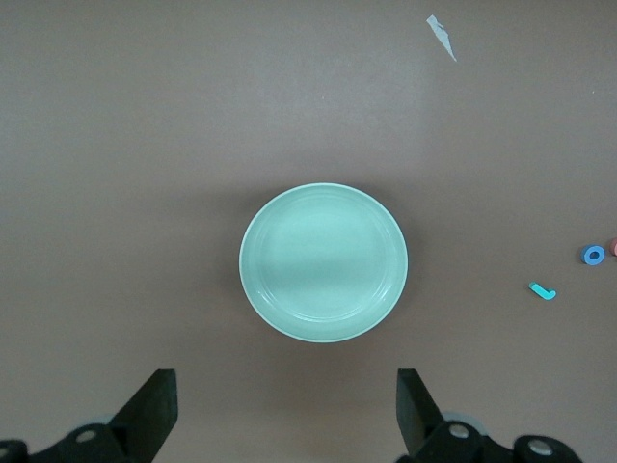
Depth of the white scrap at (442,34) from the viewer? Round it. 40 centimetres
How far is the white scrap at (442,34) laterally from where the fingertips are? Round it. right by 15 centimetres
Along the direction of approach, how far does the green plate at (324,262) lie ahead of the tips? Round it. 30 centimetres
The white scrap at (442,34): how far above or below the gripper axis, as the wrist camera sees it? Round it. up by 26 centimetres
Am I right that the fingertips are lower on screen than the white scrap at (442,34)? yes
